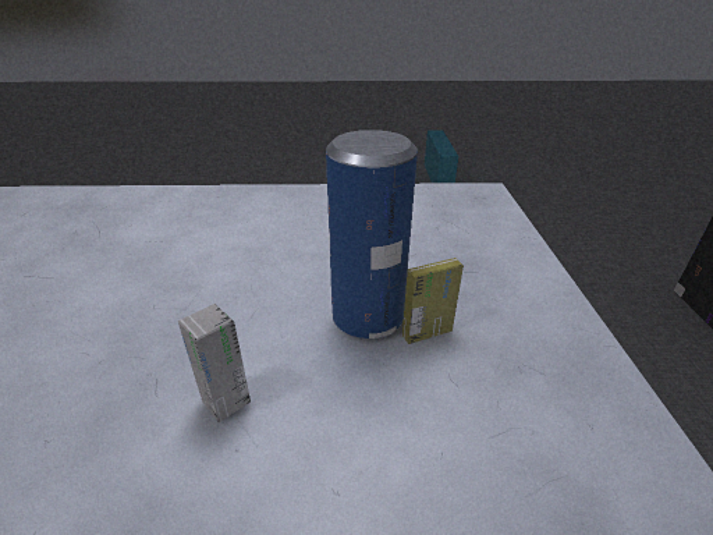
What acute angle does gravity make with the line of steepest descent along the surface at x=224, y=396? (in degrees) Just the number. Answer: 0
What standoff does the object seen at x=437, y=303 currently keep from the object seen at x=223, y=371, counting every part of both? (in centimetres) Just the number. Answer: 11
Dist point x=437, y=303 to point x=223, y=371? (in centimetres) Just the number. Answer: 14
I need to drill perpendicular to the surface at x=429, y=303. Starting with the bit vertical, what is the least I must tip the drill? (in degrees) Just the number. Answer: 90
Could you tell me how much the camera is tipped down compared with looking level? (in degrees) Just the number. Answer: 35
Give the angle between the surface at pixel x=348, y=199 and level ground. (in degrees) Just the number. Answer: 90
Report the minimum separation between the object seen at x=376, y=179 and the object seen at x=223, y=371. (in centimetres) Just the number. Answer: 8
